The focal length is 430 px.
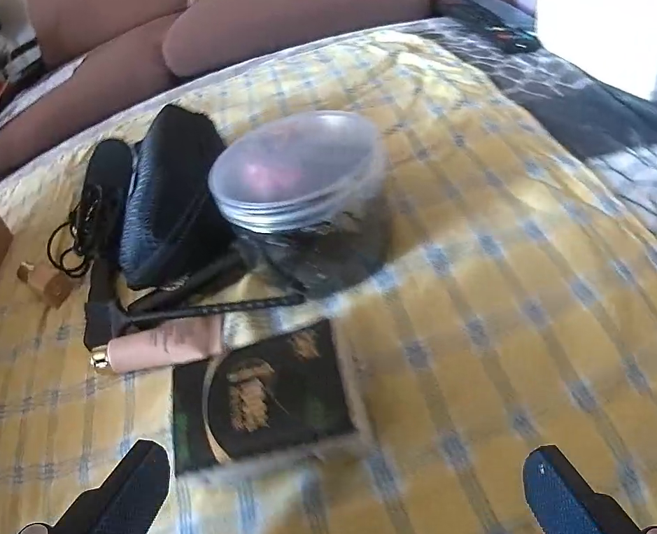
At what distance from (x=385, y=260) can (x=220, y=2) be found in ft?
3.41

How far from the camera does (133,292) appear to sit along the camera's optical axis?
0.822 feet

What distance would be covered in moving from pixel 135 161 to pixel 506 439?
0.915 ft

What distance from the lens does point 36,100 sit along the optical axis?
863 mm

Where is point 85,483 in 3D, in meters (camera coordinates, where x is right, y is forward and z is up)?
(-0.122, 0.167, -0.102)

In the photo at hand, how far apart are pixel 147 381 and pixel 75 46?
153.2 centimetres

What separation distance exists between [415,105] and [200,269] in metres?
0.21

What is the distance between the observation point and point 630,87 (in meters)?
0.29

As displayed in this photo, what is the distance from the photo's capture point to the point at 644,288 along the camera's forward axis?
171 millimetres

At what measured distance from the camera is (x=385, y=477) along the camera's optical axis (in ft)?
0.48

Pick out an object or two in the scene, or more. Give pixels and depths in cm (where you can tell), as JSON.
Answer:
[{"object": "black printed box", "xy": [263, 397], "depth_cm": 14.8}, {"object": "pink tube", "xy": [165, 345], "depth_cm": 20.2}, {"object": "dark zip pouch", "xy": [172, 201], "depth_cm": 21.7}, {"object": "small tan bottle", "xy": [46, 283], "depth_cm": 25.4}, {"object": "clear round jar", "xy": [305, 191]}]

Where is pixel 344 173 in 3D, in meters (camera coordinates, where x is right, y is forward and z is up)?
(0.007, 0.186, 0.041)

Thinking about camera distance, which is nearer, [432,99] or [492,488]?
[492,488]

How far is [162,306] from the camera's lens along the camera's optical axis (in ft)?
0.73

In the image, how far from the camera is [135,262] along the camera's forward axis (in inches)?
8.69

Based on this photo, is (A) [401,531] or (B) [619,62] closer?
(A) [401,531]

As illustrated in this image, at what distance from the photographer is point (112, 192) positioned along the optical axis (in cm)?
27.0

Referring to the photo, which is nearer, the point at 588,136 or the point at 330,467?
the point at 330,467
